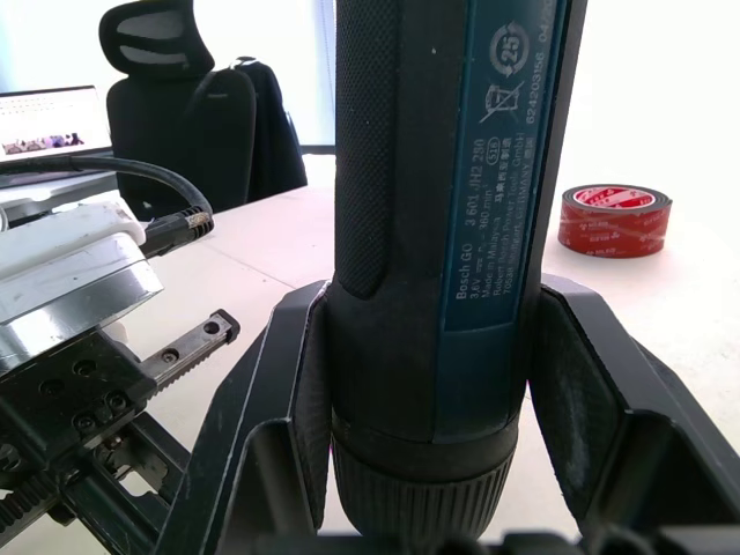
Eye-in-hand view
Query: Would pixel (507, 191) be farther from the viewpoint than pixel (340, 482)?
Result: no
